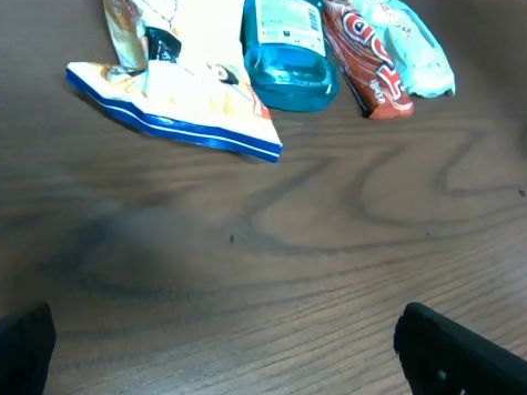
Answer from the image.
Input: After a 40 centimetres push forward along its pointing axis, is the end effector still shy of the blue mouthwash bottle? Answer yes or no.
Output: No.
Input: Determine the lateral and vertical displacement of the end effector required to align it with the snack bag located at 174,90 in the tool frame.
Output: Left by 2.6 centimetres, then up by 3.7 centimetres.
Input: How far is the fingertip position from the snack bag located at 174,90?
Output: Approx. 14.1 centimetres.
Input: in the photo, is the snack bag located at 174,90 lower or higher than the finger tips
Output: Higher.
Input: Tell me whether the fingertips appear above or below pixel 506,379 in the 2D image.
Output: Above.
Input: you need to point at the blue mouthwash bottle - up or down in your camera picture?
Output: Up.
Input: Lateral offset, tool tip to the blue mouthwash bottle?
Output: Right by 5.1 centimetres.
